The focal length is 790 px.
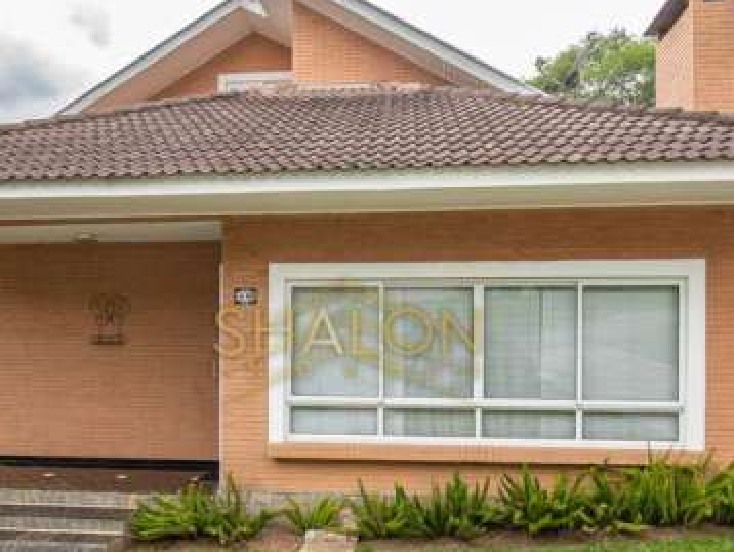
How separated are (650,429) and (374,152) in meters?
4.43

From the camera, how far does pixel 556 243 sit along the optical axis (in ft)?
29.8

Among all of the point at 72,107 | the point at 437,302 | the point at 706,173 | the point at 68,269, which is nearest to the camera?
the point at 706,173

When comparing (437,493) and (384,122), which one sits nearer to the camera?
(437,493)

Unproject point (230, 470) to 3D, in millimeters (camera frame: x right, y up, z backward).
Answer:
(-1641, -2340, -9235)

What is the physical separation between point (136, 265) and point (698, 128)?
7.82 metres

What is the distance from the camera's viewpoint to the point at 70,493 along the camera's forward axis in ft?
30.3

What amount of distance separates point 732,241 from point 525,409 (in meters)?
2.95

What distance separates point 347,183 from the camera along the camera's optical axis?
812 centimetres

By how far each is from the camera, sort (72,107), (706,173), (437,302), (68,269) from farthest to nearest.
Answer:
(72,107), (68,269), (437,302), (706,173)

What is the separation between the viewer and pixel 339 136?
953 centimetres

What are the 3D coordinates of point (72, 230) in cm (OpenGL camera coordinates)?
(-392, 59, -1043)

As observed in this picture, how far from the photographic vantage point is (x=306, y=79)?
13900mm

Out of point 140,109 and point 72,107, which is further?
point 72,107

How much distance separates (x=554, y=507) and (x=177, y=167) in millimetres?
5431

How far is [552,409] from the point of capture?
29.5 feet

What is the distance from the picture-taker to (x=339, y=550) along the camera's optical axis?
27.1 feet

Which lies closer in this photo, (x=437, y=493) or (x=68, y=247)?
(x=437, y=493)

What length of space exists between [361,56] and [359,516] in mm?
8348

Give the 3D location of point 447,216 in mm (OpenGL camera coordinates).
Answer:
(932, 677, -9224)

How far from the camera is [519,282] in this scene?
9.17 metres

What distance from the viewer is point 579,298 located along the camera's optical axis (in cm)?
907

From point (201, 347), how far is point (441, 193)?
15.7 feet
